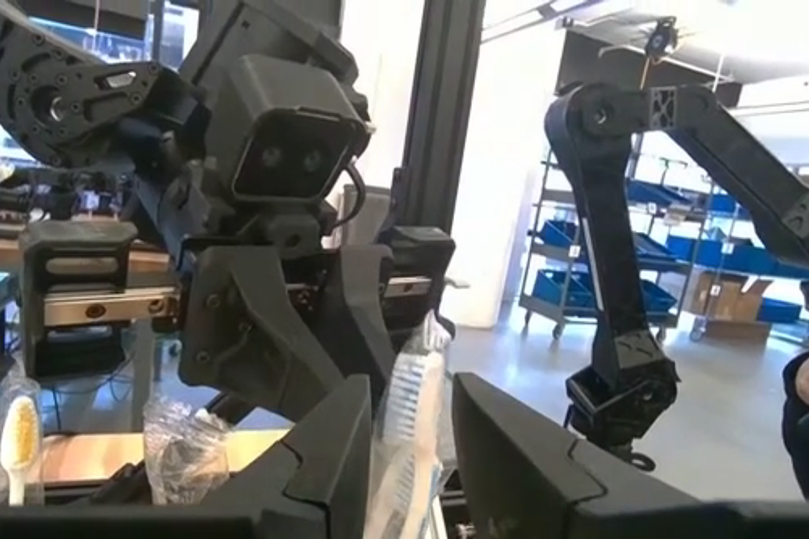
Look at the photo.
Please say distance from gripper finger tip until the wrapped blue-and-white toothbrush at (410, 423). Answer: ~24 millimetres
